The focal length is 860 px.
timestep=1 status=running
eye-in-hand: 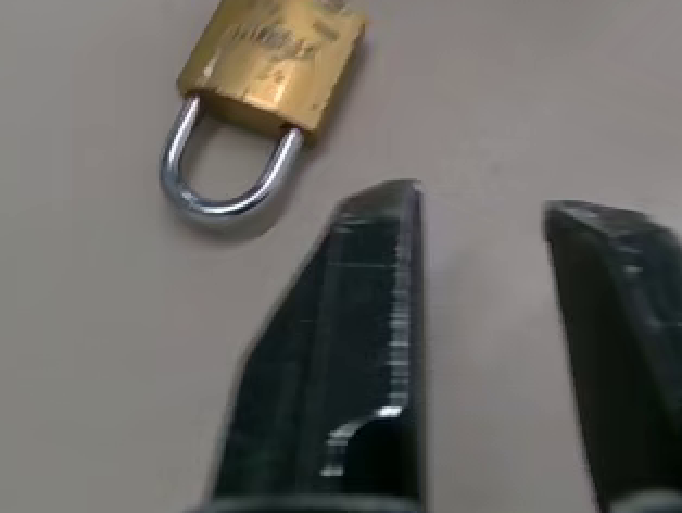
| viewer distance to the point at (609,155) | 12.9 centimetres |
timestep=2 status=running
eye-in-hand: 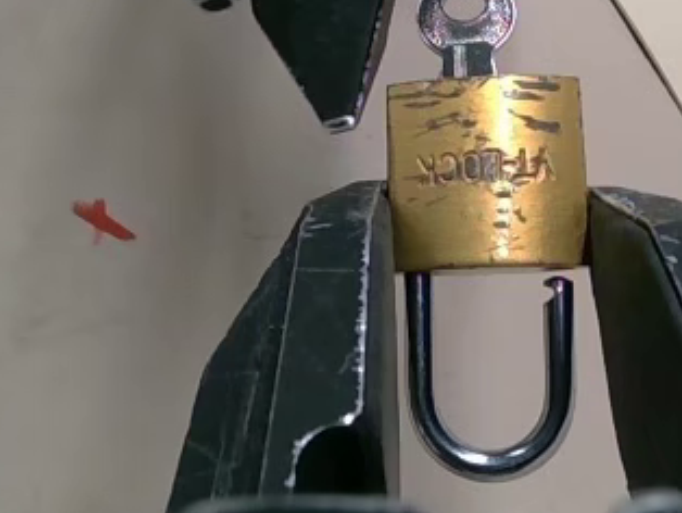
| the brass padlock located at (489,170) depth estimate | 10.3 centimetres |
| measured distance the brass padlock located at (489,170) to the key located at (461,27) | 2.4 centimetres |
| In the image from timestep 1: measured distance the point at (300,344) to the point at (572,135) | 7.5 centimetres |
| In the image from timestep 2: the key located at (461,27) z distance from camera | 11.4 centimetres |
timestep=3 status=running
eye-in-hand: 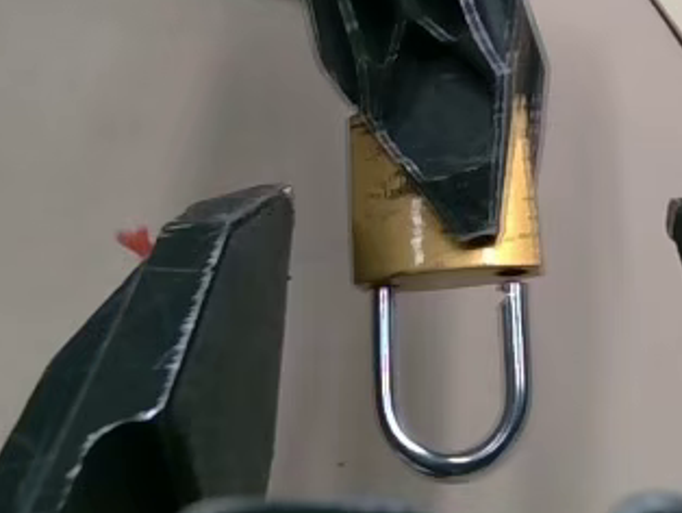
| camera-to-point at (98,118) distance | 23.4 centimetres |
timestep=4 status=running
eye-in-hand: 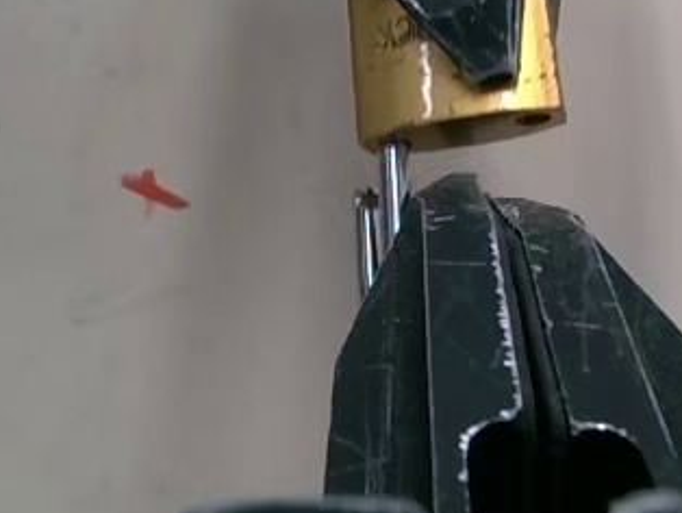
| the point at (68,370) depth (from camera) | 17.8 centimetres |
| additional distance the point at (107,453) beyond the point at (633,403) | 10.9 centimetres |
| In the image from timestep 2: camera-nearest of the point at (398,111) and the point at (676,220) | the point at (676,220) |
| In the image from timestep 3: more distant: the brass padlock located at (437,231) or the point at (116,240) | the point at (116,240) |
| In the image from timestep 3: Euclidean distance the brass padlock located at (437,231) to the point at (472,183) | 0.8 centimetres |
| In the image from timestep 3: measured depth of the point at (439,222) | 10.9 centimetres |
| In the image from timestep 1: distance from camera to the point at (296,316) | 7.4 centimetres |
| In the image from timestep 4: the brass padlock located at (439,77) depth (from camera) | 9.9 centimetres |
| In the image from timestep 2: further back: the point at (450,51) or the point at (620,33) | the point at (620,33) |
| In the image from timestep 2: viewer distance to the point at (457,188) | 10.4 centimetres |
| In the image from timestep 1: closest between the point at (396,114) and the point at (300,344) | the point at (300,344) |
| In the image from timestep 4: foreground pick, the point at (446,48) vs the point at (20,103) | the point at (446,48) |
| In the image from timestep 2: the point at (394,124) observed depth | 10.9 centimetres |
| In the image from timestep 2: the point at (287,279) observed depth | 7.9 centimetres |
